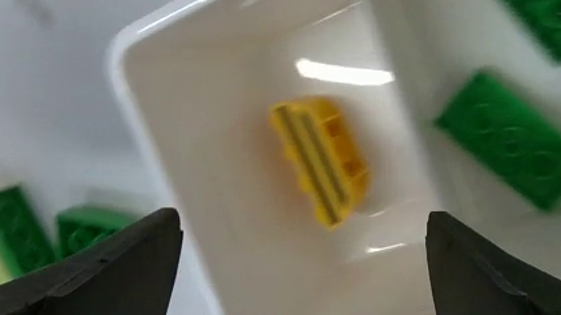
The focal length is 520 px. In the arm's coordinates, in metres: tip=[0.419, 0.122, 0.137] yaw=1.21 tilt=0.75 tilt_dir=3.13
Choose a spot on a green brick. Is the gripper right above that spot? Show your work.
Green brick: pixel (488, 118)
Going straight down, the gripper lands at: (384, 155)
Gap right in the picture ≈ 0.049 m
Gap up in the picture ≈ 0.022 m
Picture right, in the arm's axes = (cos(yaw), sin(yaw)) = (cos(1.21), sin(1.21)) = (0.353, 0.936)
Picture up, in the arm's axes = (-sin(yaw), cos(yaw)) = (-0.936, 0.353)
Move = gap right × picture right + gap up × picture up = 0.049 × (0.353, 0.936) + 0.022 × (-0.936, 0.353) = (-0.003, 0.054) m
Goal = tip + move = (0.419, 0.122) + (-0.003, 0.054) = (0.416, 0.176) m
Distance to move = √((-0.003)² + 0.054²) = 0.054 m
Lined up (within 0.02 m)? 0.054 ≥ 0.02, so no
